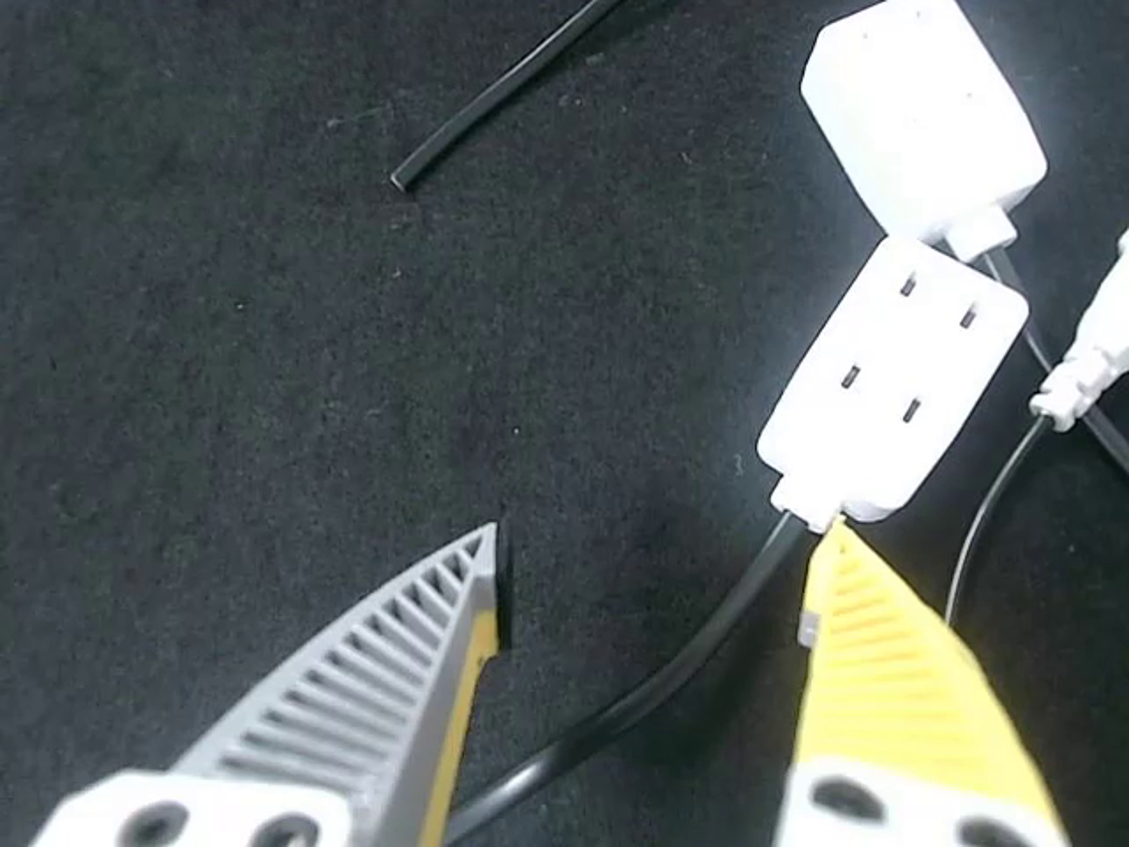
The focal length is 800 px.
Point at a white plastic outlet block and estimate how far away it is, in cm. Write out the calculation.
Pixel: (891, 378)
Edges: (805, 518), (960, 266)
Span in the image = √((960 − 805)² + (518 − 266)²) = 296 px
Real span ≈ 5.6 cm
Distance from the camera = focal length × real span ÷ span in the image = 800 × 5.6 ÷ 296 = 15.1 cm
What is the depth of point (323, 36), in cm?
21.5
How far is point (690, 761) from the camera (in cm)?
15.2
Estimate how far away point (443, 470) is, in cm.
17.5
